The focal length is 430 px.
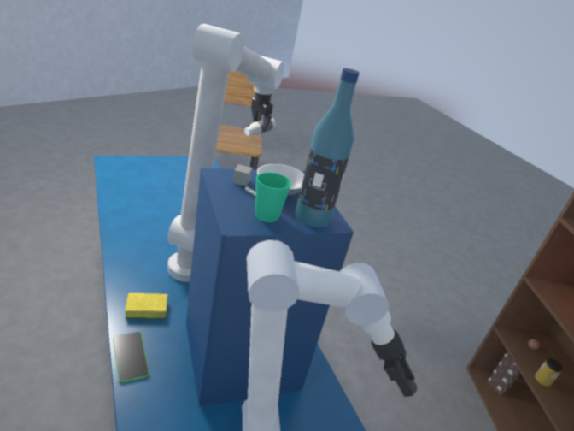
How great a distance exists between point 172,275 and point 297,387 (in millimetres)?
547

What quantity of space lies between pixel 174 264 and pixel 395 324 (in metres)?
1.419

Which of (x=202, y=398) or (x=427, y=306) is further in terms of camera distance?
(x=427, y=306)

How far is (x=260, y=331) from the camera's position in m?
0.717

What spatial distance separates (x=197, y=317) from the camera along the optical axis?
41.35 inches

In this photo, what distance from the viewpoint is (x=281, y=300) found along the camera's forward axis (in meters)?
0.661

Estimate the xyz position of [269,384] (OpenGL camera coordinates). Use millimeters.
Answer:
(-32, -307, -787)

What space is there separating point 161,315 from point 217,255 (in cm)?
52.2

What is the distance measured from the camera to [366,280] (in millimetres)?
772

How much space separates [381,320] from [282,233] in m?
0.243

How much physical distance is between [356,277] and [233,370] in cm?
42.3

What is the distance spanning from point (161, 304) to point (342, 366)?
43.92 inches

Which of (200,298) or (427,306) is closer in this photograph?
(200,298)

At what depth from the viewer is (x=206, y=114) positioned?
1.180 meters

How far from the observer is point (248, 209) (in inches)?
34.63

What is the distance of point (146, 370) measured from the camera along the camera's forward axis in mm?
1090

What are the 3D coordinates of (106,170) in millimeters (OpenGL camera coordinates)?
(-797, 197, -1901)

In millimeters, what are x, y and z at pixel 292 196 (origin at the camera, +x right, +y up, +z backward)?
(12, 42, -961)

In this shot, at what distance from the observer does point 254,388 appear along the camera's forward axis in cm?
79.9

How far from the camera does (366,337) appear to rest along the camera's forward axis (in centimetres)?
224.3
